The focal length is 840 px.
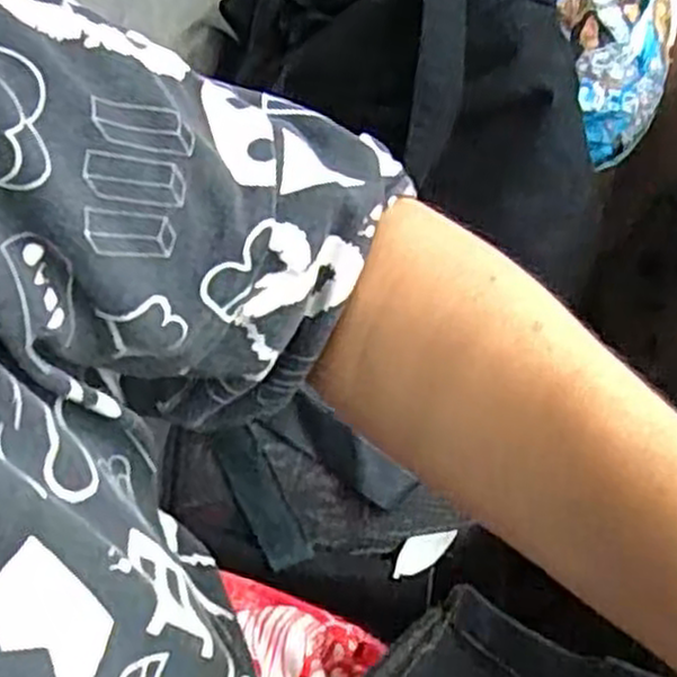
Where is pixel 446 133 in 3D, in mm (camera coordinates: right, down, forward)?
(67, -127, 506)

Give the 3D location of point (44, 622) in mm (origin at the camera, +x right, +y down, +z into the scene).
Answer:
(-70, 67, 213)

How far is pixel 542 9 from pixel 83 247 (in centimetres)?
39.4

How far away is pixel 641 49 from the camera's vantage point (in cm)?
60.6

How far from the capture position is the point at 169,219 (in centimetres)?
23.5

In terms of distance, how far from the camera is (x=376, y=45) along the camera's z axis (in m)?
0.556

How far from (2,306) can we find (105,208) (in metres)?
0.035

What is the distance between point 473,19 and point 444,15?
0.061ft

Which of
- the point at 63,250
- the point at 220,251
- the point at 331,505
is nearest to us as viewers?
the point at 63,250

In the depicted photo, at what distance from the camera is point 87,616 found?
22.4 cm

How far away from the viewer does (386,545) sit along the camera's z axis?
48.8 cm

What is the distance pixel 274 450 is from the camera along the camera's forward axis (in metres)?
0.504

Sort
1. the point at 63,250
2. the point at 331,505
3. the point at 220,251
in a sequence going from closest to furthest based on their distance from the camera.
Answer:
the point at 63,250, the point at 220,251, the point at 331,505

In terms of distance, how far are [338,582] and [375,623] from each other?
2.9cm

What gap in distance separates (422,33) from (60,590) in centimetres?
39.5

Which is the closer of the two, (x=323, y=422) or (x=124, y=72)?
(x=124, y=72)

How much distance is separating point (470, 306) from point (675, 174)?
3.867 ft

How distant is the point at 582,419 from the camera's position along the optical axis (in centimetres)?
22.7

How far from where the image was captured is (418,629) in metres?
0.382

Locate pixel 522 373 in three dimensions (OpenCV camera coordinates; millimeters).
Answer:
(53, 10, 243)

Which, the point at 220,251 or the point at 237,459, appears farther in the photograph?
the point at 237,459

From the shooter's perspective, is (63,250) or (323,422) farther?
(323,422)

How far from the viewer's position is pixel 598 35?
59.3 centimetres
